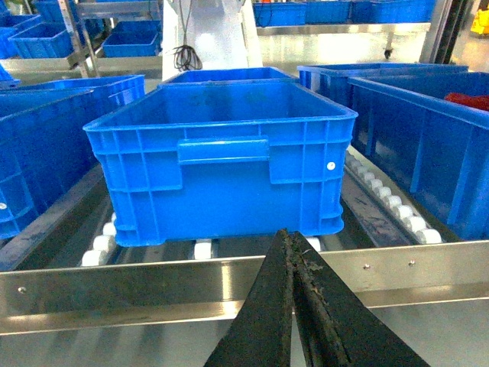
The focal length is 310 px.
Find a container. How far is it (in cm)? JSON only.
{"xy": [238, 158], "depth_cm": 34.4}
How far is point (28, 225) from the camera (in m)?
0.431
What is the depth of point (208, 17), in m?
1.388
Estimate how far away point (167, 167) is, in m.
0.361
